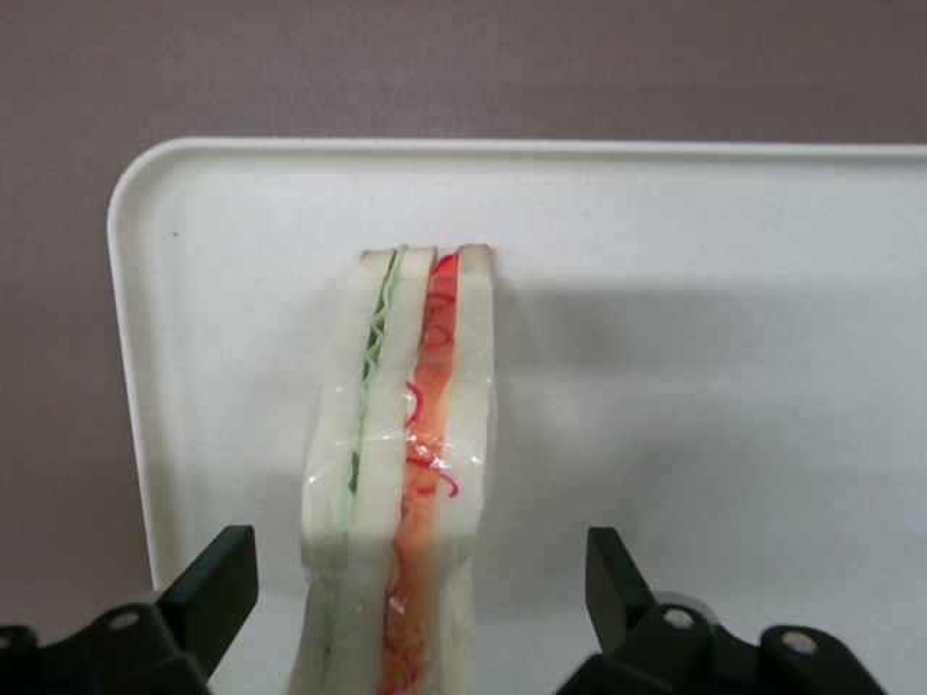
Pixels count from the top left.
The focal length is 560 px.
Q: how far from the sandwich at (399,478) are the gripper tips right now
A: about 43 millimetres
